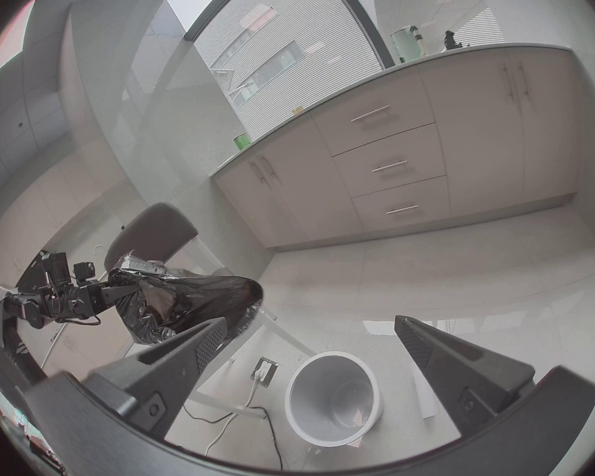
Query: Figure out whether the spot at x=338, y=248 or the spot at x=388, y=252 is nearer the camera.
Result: The spot at x=388, y=252
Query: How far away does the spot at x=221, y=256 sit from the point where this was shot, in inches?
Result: 44.3 inches
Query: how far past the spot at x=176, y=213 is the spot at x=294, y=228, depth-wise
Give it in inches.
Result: 21.1 inches
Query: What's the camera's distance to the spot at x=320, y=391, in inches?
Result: 17.7 inches
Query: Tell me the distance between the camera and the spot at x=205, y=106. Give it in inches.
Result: 42.5 inches
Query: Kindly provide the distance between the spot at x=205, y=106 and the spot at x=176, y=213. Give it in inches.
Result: 40.9 inches
